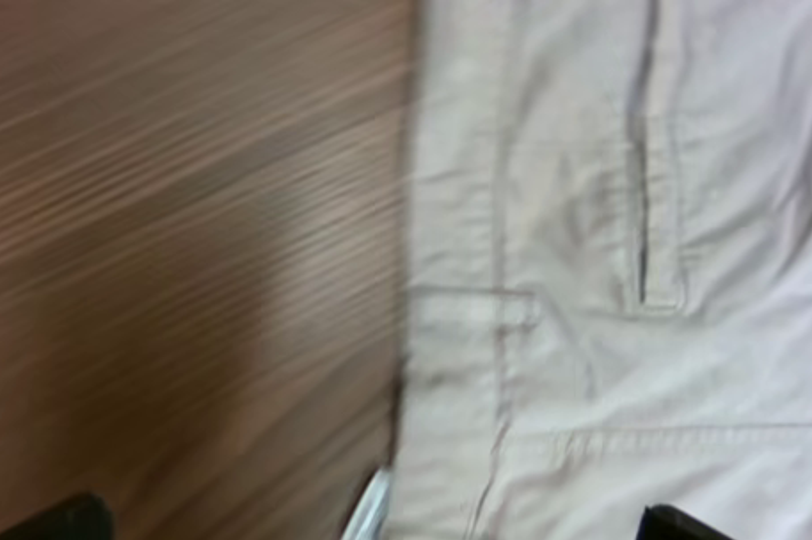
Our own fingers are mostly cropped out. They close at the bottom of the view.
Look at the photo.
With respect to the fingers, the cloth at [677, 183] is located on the right.
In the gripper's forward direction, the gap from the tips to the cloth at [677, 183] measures 19cm.
